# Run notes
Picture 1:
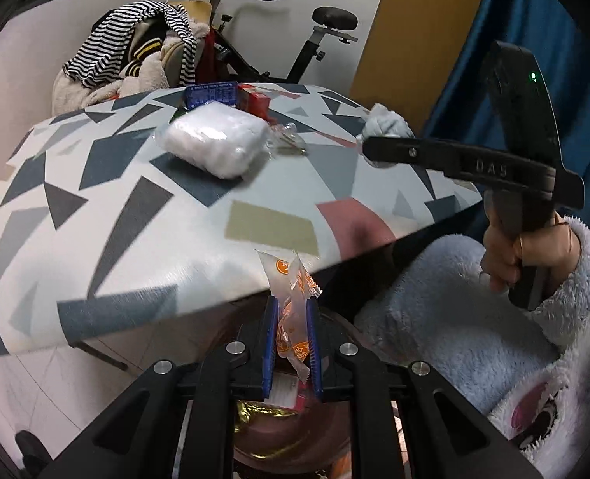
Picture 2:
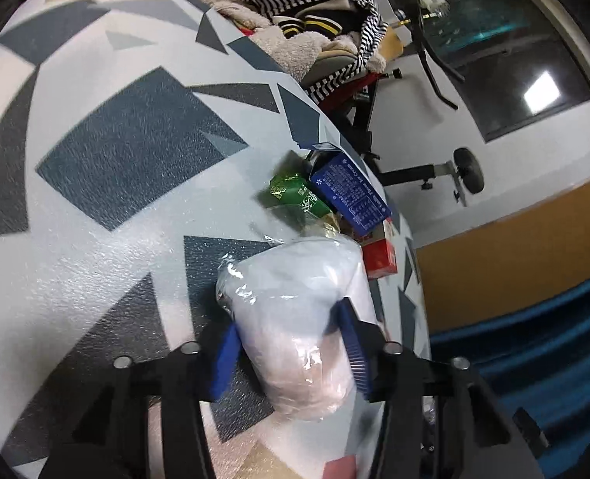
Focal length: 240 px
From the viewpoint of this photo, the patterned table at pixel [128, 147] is 0.114 metres away.
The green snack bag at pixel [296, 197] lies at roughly 0.192 metres from the camera.
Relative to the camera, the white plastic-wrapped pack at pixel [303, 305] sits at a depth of 0.106 metres.
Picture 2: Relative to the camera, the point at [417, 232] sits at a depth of 1.163 metres.
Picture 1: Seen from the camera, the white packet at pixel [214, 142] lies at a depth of 0.222 metres.
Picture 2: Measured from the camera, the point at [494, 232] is 0.515 metres away.
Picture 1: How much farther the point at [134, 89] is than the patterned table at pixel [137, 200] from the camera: 0.297 metres.
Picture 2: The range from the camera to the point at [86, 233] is 0.085 metres.
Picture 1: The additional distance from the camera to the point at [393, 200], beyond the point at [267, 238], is 0.087 metres.
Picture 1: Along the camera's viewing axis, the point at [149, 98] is 0.410 metres out.
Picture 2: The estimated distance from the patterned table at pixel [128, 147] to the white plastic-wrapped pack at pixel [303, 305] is 0.139 metres.
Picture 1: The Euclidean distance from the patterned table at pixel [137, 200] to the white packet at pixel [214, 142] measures 0.103 metres.
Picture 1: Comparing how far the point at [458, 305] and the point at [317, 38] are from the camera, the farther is the point at [317, 38].
